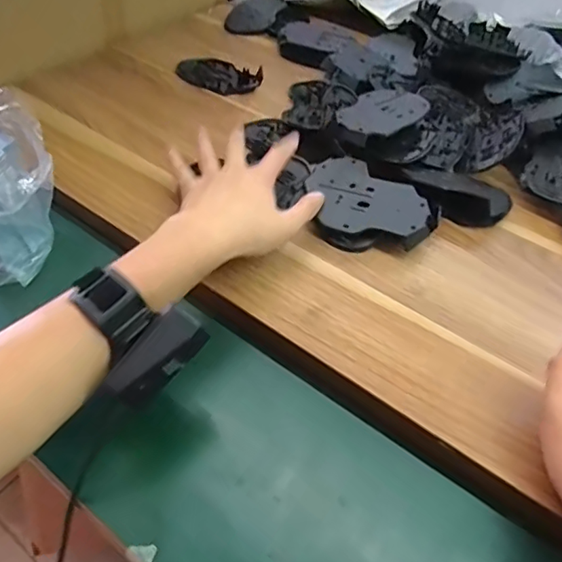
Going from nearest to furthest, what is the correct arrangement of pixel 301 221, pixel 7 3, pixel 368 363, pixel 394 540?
1. pixel 394 540
2. pixel 368 363
3. pixel 301 221
4. pixel 7 3

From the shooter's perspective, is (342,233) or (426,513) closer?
(426,513)

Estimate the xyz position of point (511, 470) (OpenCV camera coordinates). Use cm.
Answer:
(15.2, 12.5, 35.5)

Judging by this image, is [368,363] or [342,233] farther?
[342,233]

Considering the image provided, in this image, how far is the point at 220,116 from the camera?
0.689 meters

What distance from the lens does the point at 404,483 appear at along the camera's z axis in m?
0.375

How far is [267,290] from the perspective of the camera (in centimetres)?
44.6

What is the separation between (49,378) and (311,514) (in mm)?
192

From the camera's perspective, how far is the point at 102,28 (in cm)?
80.3

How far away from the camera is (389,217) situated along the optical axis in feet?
1.630

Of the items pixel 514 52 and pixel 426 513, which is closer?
pixel 426 513

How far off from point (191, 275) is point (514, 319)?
0.274m

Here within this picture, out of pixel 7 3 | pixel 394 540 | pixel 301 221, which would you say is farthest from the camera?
pixel 7 3

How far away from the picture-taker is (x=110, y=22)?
0.807m

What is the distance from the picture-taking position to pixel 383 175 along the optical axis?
0.546 metres

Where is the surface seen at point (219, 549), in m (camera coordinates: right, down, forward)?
(-0.039, 0.169, 0.339)

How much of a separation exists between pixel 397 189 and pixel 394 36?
16.03 inches

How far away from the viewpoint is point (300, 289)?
1.486ft

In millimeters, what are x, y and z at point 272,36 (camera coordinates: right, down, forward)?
(-13, -372, 823)

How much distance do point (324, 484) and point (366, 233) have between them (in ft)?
0.739

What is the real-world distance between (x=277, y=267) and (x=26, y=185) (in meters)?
0.214

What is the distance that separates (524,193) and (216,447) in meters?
0.422

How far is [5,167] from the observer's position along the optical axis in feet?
1.461
